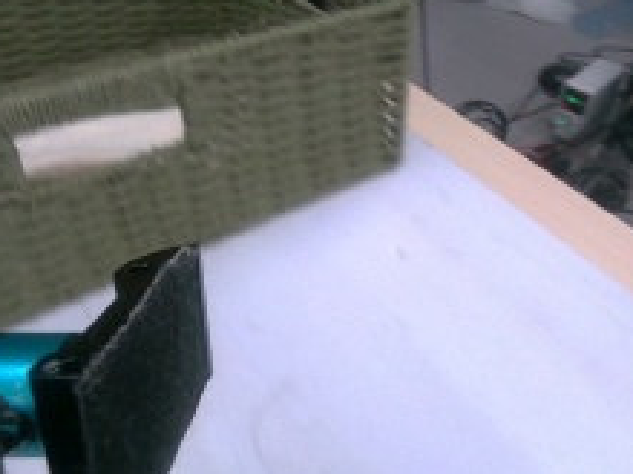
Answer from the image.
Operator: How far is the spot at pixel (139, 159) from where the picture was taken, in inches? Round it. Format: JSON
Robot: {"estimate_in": 13}
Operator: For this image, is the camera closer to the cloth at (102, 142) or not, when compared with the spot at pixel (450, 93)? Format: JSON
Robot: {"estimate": true}
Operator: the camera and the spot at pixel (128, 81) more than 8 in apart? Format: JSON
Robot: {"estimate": true}
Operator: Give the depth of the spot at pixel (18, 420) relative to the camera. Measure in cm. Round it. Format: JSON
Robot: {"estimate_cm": 7}
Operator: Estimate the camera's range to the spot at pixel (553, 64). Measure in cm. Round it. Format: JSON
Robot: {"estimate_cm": 200}
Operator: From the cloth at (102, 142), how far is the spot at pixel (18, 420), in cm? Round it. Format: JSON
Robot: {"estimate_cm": 26}
